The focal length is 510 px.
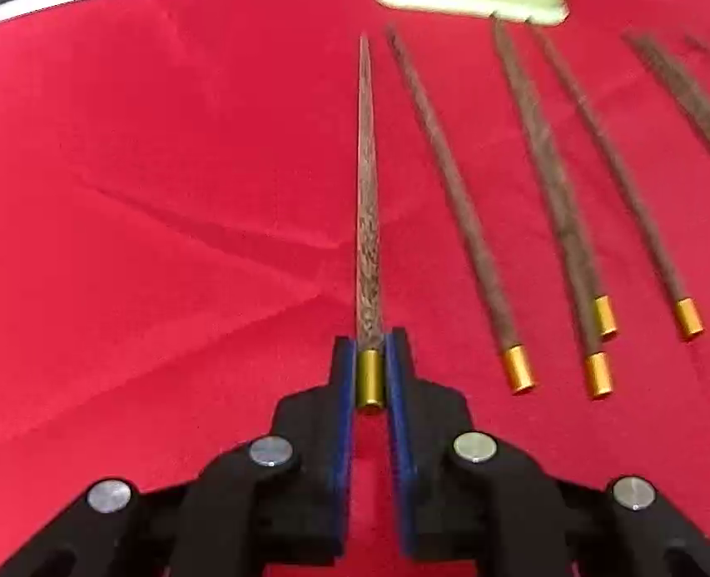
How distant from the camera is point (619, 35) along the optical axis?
306 mm

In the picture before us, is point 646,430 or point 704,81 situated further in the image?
point 704,81

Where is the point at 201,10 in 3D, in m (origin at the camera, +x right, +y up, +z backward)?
(-0.117, 0.204, -0.330)

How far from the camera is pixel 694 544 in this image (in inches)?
2.17

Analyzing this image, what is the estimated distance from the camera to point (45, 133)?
0.257 metres

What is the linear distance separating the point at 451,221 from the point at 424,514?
0.156m

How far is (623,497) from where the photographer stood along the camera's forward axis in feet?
0.218

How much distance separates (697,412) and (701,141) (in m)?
0.172

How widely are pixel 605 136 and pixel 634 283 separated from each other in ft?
0.291

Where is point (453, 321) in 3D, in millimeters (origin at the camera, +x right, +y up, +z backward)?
(36, -13, -187)

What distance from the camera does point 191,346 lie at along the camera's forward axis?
0.183 meters

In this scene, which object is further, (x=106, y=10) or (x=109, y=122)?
(x=106, y=10)

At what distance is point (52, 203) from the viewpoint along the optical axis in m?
0.225

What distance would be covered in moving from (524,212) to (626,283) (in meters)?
0.055

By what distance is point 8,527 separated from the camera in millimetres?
140

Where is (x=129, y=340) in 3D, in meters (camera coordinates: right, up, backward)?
(-0.087, -0.022, -0.184)

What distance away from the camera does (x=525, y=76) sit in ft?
0.874

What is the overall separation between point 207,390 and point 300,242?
0.072m

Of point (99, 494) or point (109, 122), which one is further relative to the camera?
point (109, 122)

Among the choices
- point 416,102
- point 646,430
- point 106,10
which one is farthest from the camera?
point 106,10

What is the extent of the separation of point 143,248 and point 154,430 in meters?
0.082

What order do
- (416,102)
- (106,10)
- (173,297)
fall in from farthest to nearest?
(106,10)
(416,102)
(173,297)

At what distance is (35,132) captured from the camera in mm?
258
